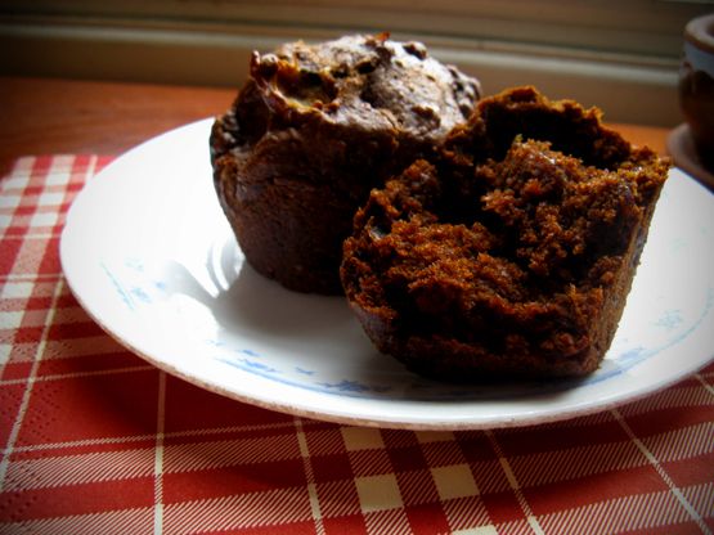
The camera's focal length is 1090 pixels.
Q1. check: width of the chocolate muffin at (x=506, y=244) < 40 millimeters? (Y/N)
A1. N

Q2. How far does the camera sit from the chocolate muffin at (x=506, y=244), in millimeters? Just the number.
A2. 238

